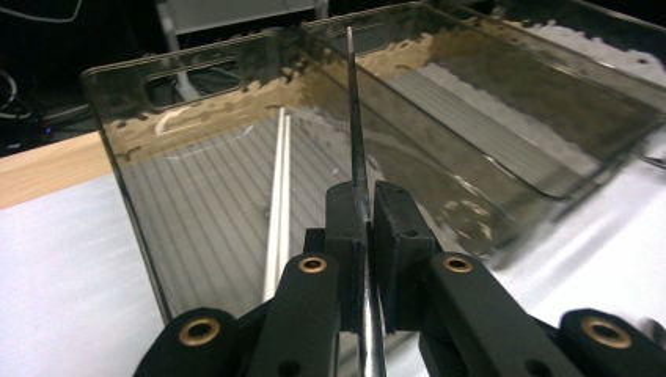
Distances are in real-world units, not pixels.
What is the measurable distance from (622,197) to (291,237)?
0.926 ft

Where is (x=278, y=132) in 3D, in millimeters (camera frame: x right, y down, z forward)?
(-50, -52, 317)

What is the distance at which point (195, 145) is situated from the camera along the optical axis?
0.992 ft

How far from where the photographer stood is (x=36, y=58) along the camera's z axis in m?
1.15

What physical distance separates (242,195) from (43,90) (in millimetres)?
1429

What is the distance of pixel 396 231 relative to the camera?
79mm

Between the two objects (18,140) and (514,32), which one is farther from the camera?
(18,140)

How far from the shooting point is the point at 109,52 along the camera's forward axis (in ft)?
3.87

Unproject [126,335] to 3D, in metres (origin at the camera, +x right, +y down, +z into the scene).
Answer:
(-0.118, 0.084, 0.193)

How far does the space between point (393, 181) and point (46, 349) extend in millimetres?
226

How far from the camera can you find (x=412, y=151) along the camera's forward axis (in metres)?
0.21

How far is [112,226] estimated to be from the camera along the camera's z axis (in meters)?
0.24

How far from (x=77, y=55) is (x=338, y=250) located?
1489mm

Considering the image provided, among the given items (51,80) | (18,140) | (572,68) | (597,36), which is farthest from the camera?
(51,80)

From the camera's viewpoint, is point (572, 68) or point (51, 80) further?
point (51, 80)

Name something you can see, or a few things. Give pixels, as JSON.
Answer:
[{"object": "thin metal chopstick", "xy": [352, 110]}]

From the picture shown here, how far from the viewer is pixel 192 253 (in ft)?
0.75

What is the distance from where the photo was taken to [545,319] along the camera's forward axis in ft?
0.70
